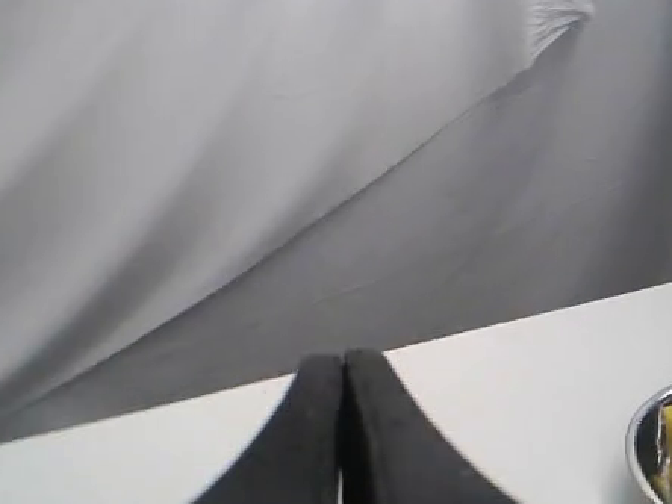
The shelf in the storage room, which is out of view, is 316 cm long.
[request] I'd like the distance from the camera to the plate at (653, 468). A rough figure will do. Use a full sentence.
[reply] From the viewpoint of this photo, the plate at (653, 468) is 57 centimeters away.
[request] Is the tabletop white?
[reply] Yes, it's white.
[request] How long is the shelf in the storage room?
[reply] 316 cm
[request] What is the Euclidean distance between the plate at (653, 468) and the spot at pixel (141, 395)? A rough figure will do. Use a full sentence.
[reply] A string stretched from the plate at (653, 468) to the spot at pixel (141, 395) would measure 93 centimeters.
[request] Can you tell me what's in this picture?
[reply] A dark gripper reaches over a white table with draped grey and white fabric behind it, and a round metallic container holding something yellow is partly visible at the right edge.
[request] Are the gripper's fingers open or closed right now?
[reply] The gripper looks closed, with its fingers together.
